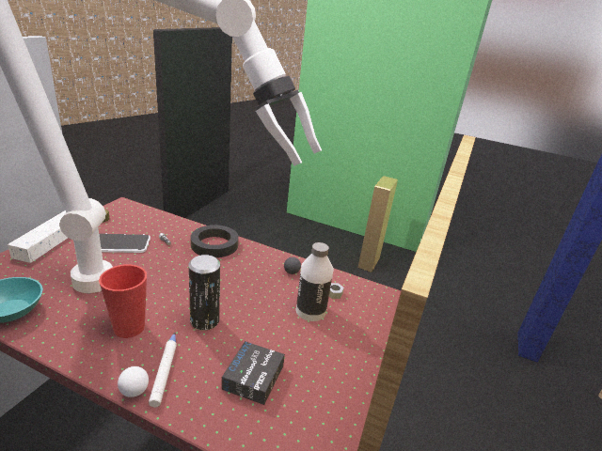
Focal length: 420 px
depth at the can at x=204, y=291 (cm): 72
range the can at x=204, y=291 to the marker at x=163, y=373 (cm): 14
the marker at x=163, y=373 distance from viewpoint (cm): 65
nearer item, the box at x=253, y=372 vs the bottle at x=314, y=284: box
